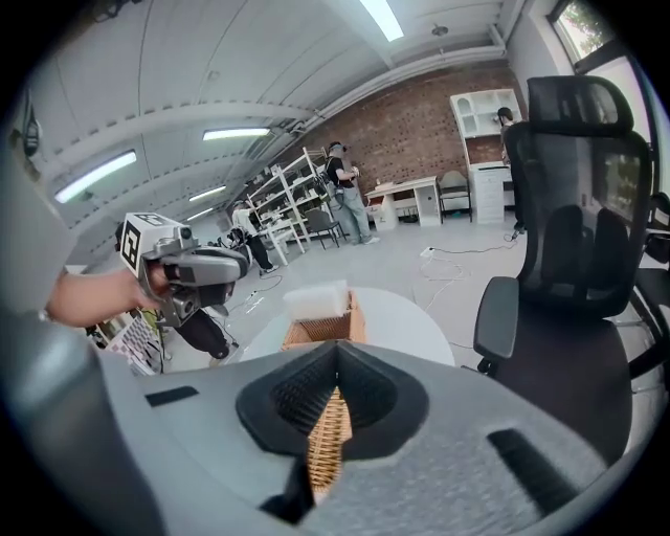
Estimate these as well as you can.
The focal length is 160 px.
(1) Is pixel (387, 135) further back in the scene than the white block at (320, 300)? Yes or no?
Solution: Yes
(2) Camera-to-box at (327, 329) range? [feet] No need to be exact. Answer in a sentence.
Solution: The distance between the lens and the box at (327, 329) is 1 ft.
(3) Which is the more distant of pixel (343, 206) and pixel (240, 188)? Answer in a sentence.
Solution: Of pixel (343, 206) and pixel (240, 188), the one with the larger depth is pixel (240, 188).
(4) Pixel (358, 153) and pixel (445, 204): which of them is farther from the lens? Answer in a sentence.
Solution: Between pixel (358, 153) and pixel (445, 204), the one lying at greater depth is pixel (358, 153).
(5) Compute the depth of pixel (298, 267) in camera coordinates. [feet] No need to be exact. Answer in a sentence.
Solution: In camera coordinates, pixel (298, 267) has a depth of 9 ft.
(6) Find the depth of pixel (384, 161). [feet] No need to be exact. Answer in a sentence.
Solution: From the viewpoint of this photo, pixel (384, 161) is 9 ft away.
